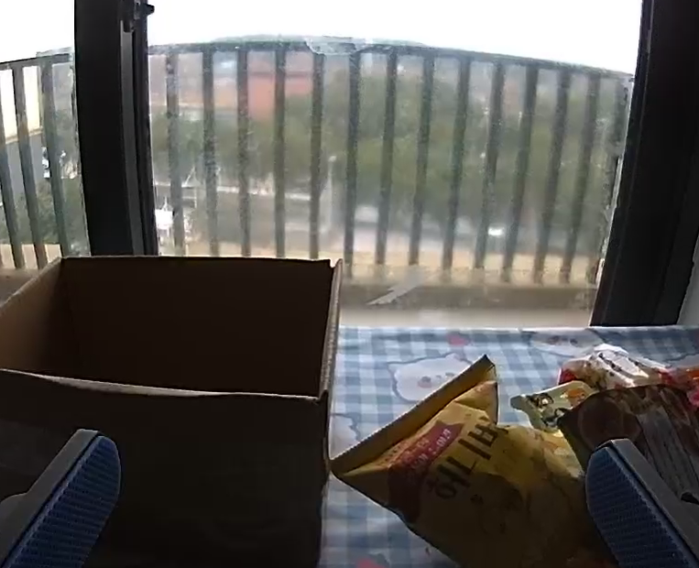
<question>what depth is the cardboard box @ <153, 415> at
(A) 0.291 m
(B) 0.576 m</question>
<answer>A</answer>
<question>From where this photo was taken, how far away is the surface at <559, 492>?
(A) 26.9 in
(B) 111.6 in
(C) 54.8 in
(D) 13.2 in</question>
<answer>D</answer>
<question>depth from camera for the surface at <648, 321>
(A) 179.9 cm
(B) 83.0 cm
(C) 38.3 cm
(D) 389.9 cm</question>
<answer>B</answer>
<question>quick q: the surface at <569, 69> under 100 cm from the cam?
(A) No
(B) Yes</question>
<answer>B</answer>
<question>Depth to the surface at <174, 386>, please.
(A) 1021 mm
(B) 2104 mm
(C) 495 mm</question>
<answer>C</answer>
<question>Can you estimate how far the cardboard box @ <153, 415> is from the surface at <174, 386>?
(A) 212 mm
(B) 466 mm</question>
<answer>A</answer>
